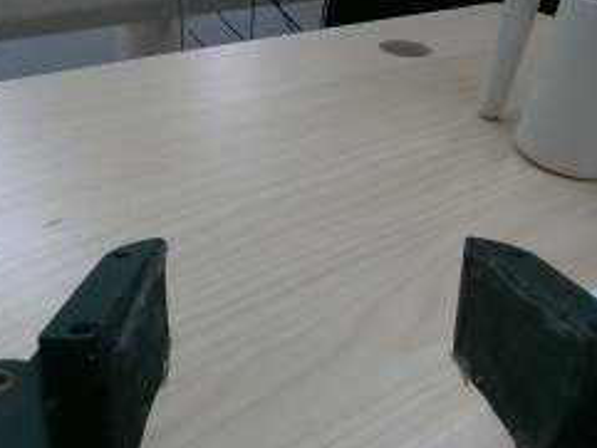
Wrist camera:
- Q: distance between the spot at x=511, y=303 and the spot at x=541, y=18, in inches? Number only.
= 25.6
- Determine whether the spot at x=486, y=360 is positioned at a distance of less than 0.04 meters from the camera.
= No.
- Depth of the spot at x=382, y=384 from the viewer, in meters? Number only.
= 0.195
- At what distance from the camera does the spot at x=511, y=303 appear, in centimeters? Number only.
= 8.6
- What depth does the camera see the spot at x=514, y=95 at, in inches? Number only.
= 17.3
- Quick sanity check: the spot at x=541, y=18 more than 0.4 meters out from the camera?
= Yes.
